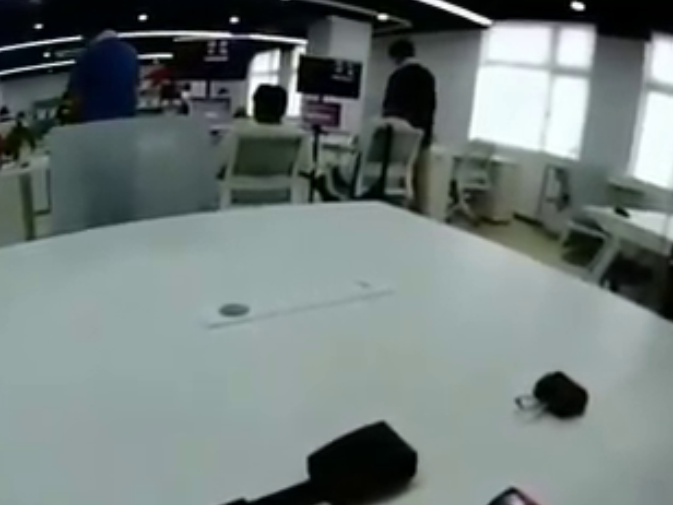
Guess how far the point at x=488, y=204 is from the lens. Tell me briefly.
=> 4.58 m or so.
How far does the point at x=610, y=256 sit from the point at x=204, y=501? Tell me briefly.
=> About 2.25 m apart.
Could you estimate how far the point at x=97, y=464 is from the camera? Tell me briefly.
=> The camera is 0.31 m from the point at x=97, y=464.
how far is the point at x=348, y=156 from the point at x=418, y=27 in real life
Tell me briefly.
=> It's about 3.71 m.
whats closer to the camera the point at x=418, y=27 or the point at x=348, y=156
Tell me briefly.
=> The point at x=348, y=156, it seems.
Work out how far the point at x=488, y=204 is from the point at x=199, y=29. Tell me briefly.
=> I'd say 4.74 m.
